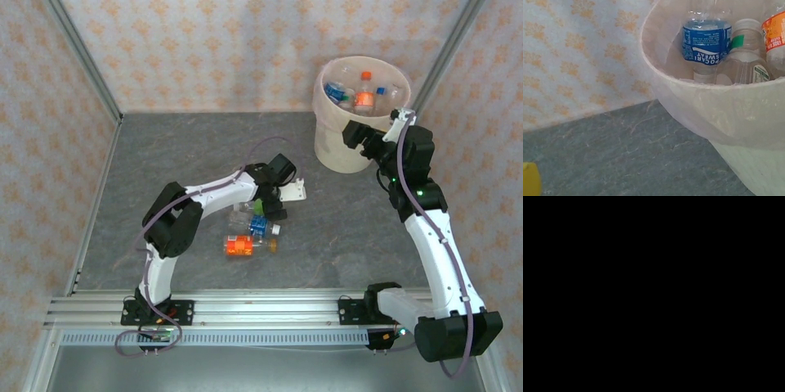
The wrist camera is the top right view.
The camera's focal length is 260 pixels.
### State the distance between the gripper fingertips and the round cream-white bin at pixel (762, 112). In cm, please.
11.0 cm

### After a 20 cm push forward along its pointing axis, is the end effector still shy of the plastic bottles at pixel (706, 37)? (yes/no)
Yes

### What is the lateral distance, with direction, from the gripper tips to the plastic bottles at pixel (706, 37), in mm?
52 mm right

